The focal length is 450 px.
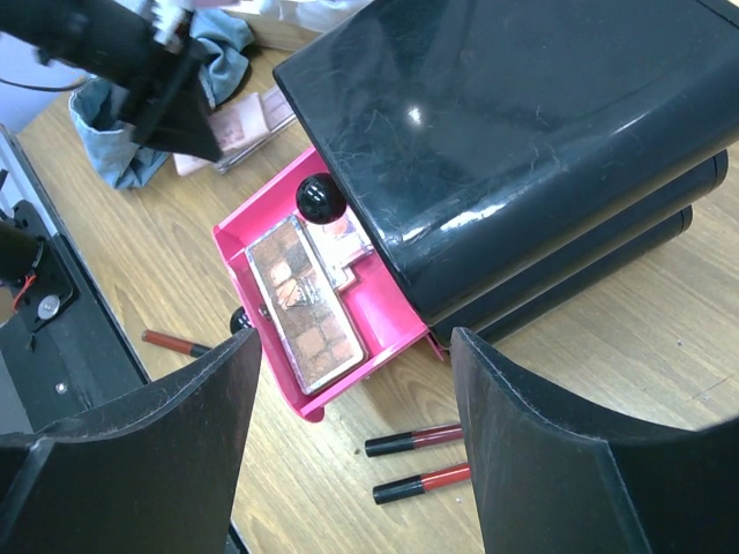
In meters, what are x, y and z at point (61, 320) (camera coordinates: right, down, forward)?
(-0.349, 0.046, 0.504)

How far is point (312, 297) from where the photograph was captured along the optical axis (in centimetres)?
31.8

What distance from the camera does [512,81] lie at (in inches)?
8.53

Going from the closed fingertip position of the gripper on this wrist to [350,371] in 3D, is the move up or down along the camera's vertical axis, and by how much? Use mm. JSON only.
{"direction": "down", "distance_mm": 40}

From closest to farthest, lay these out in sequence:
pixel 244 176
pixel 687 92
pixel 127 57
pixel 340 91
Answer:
pixel 687 92, pixel 340 91, pixel 127 57, pixel 244 176

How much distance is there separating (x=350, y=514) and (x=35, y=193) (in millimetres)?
580

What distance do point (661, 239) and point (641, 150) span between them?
0.115 metres

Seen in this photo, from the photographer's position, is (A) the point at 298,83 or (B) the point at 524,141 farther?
(A) the point at 298,83

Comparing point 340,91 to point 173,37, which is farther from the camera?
point 173,37

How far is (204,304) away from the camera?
0.455m

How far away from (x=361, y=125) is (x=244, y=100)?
29.6 centimetres

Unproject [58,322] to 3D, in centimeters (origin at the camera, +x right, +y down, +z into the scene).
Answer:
(-35.4, 4.9, 50.4)

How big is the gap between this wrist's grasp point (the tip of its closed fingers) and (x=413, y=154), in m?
0.110

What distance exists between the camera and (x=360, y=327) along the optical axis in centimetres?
31.6

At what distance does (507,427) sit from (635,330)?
0.294 meters

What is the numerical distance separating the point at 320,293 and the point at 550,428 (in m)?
0.255

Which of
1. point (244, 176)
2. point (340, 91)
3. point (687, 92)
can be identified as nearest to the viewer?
point (687, 92)

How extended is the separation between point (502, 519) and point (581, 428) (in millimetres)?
36

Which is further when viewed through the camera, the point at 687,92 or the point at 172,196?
the point at 172,196

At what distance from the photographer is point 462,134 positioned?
21.5 centimetres

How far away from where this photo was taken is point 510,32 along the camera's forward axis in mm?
226

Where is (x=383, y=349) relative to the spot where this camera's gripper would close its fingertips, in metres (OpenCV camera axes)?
(0.014, 0.027, 0.158)

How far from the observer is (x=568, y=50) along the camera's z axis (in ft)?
0.700

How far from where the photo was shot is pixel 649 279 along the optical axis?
0.338 metres

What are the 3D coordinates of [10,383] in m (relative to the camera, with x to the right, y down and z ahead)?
(-0.399, 0.115, 0.494)

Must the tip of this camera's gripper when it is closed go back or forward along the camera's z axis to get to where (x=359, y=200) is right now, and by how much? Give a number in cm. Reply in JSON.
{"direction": "forward", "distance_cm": 7.0}

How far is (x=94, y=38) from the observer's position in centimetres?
31.9
